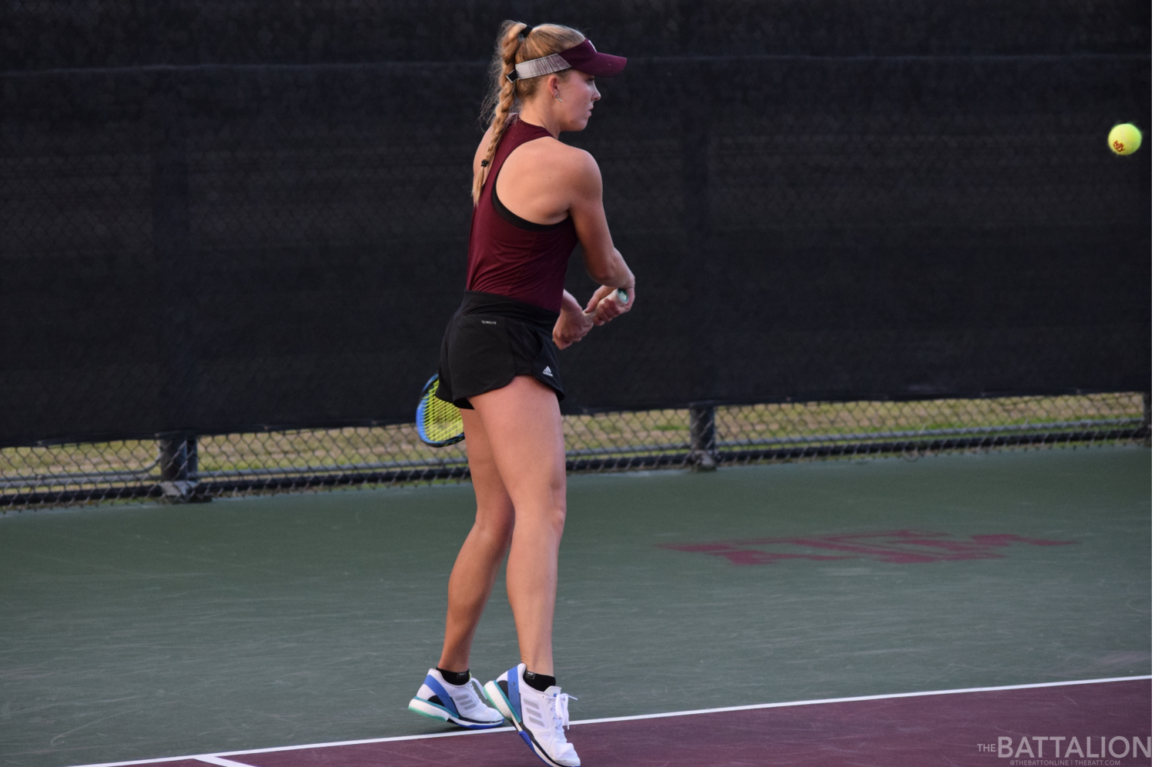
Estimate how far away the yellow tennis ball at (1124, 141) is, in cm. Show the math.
Edge pixels: (1107, 139), (1141, 139)
True span ≈ 16.5 cm
Span in pixels = 1141 - 1107 = 34 px
Focal length ≈ 3180 px
Depth = focal length × true span / span in pixels = 3180 × 16.5 / 34 = 1543.2 cm
